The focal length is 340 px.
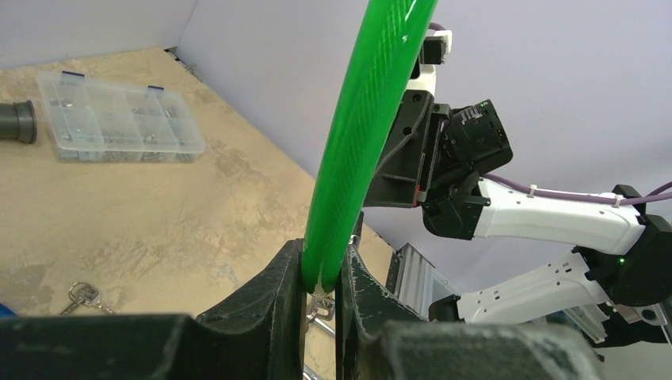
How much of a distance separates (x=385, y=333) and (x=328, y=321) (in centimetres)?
57.1

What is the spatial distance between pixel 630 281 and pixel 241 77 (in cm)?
79.0

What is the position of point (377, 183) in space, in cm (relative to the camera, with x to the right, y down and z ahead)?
(2.9, -0.6, 27.1)

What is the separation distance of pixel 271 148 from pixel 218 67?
23.4 centimetres

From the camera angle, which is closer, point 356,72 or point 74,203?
point 356,72

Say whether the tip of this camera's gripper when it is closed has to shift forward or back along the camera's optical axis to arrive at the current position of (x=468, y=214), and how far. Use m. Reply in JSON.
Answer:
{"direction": "forward", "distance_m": 0.246}

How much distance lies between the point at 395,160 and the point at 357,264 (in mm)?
183

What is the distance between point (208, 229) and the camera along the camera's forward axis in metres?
0.533

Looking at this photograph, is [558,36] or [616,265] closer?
[616,265]

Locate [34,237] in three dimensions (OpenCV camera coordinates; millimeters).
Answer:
(-344, 51, 380)

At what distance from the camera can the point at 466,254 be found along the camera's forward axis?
0.848 meters

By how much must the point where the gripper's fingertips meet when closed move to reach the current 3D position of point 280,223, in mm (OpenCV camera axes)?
(-104, 36, 495)

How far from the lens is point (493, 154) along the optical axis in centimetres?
33.1

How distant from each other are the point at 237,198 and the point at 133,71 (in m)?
0.319

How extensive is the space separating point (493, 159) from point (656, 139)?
1.650 ft

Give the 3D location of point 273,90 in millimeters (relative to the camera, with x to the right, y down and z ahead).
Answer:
(-155, -232, 784)

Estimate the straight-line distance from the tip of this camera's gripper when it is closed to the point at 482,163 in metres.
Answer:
0.256

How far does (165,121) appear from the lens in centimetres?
56.0

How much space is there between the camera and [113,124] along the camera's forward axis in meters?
0.489

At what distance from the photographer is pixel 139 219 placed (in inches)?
18.51

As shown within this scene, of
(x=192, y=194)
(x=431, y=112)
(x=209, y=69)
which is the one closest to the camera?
(x=431, y=112)

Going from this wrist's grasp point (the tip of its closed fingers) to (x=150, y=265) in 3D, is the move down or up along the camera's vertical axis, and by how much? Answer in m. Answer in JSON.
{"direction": "down", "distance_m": 0.072}

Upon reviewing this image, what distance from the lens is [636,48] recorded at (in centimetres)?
56.0

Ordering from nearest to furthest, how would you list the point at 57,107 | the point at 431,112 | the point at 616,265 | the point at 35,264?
1. the point at 431,112
2. the point at 35,264
3. the point at 616,265
4. the point at 57,107

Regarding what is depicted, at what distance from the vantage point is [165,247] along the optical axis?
471 mm

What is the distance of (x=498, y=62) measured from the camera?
62.9 cm

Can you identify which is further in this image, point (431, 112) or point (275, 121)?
point (275, 121)
